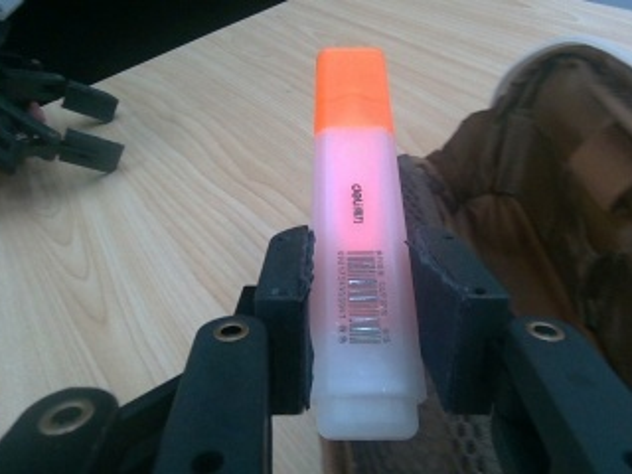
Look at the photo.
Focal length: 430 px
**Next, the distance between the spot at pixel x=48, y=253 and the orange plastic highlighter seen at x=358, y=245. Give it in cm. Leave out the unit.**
26.6

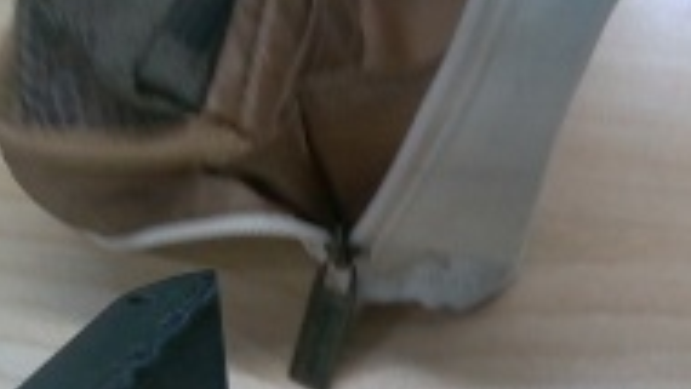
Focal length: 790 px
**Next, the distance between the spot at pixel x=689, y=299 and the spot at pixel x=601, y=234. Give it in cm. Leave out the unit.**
2.5

